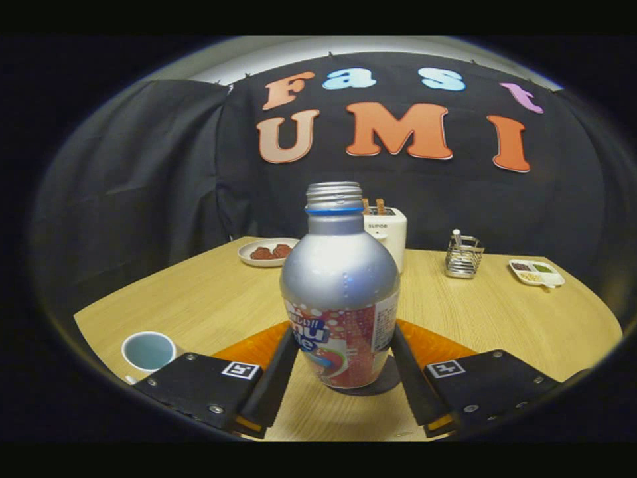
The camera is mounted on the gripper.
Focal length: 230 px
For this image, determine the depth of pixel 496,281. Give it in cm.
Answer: Close to 34.0 cm.
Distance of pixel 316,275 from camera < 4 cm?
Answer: No.
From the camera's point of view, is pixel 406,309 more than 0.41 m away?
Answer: No.
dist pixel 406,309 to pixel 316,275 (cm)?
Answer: That's roughly 27.6 cm.
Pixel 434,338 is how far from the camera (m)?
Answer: 0.096 m.
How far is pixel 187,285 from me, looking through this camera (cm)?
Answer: Approximately 41.0 cm.
